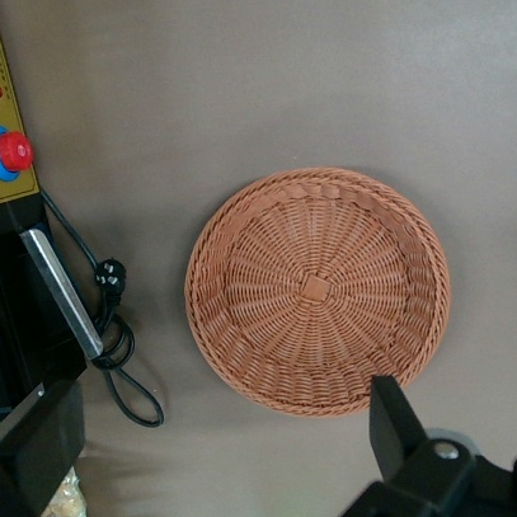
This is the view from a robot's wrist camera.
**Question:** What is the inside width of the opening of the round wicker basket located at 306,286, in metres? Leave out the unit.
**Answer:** 0.275

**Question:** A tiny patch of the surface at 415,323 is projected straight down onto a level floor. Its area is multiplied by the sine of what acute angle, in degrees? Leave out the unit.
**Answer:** 34

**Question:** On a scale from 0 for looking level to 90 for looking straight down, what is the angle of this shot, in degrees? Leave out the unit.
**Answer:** 72

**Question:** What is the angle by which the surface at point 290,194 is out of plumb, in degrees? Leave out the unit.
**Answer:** 41

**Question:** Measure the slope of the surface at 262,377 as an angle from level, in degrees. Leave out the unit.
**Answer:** 55

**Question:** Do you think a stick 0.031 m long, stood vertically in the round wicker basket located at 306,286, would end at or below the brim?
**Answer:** Yes

